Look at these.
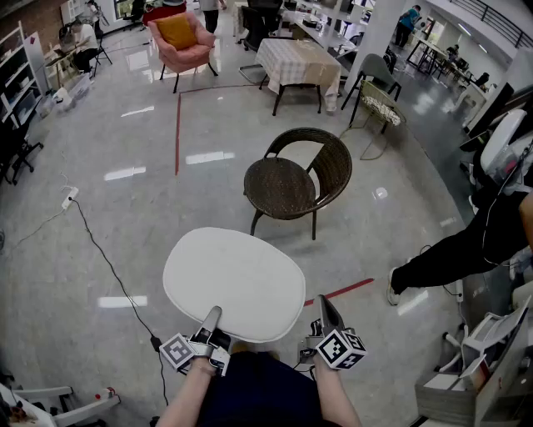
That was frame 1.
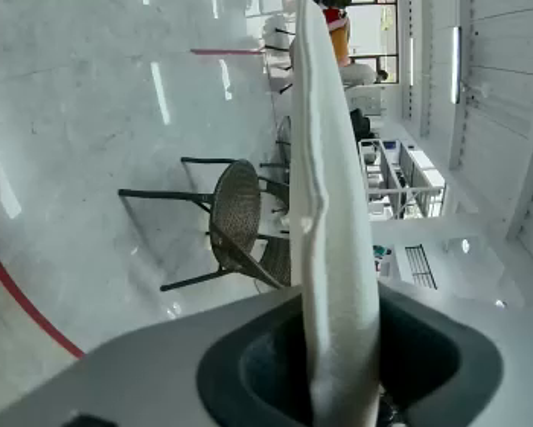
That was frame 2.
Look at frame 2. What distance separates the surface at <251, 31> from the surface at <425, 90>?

386 centimetres

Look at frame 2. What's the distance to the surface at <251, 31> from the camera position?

155 centimetres

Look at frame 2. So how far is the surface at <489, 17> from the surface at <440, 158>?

259 centimetres

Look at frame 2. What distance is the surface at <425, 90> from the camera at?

335 centimetres

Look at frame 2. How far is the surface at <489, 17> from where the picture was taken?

122 centimetres

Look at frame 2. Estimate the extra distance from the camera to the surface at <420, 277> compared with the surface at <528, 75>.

573 centimetres

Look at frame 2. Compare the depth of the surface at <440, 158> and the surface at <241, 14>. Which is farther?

the surface at <440, 158>

